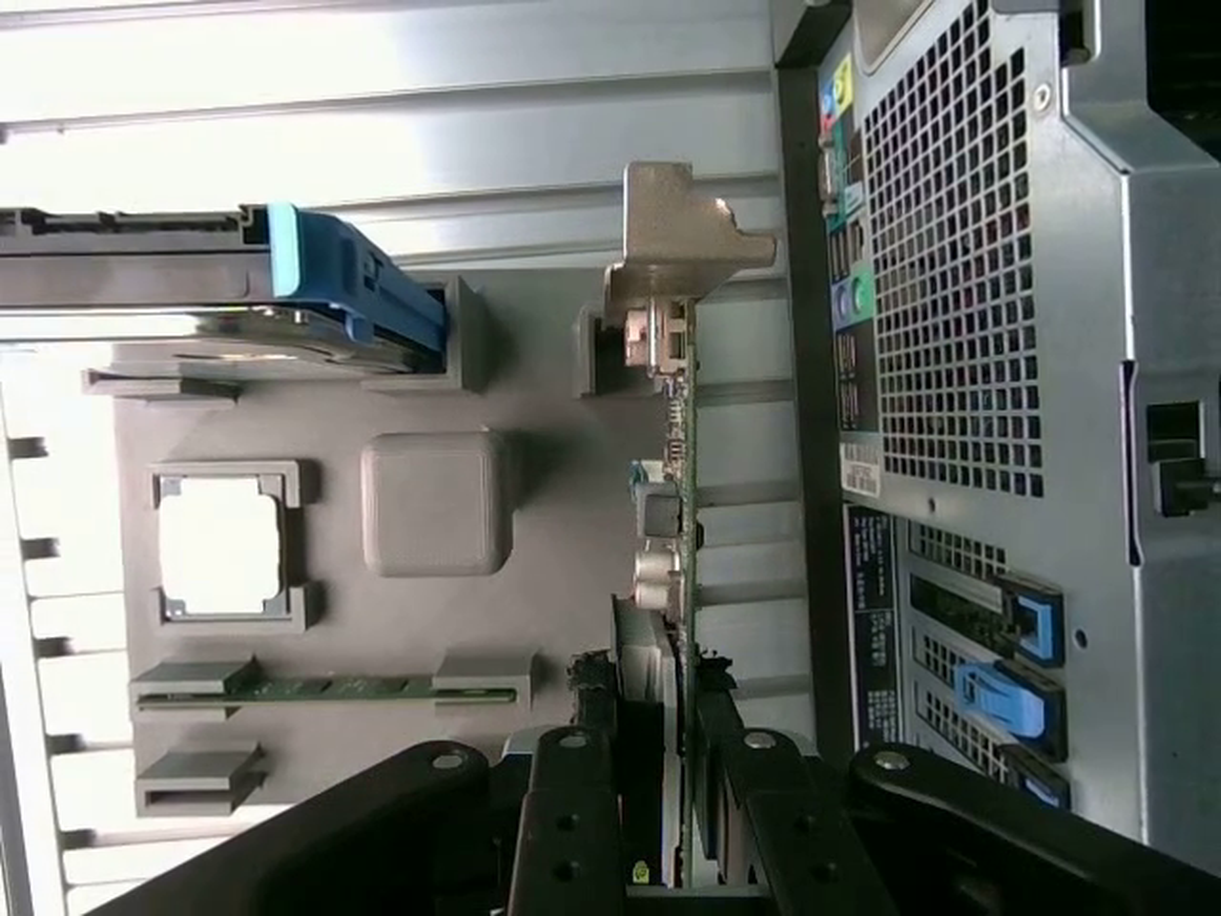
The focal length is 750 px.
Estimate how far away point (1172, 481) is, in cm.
12.9
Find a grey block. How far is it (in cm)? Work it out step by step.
Pixel: (434, 487)
Opposite edges: (363, 506), (512, 503)
Size in the image = sqrt((512 - 363)^2 + (506 - 503)^2) = 149 px
Actual size: about 3.0 cm
Depth = focal length * actual size / size in the image = 750 * 3.0 / 149 = 15.1 cm
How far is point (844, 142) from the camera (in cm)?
25.1
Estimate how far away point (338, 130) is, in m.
0.29
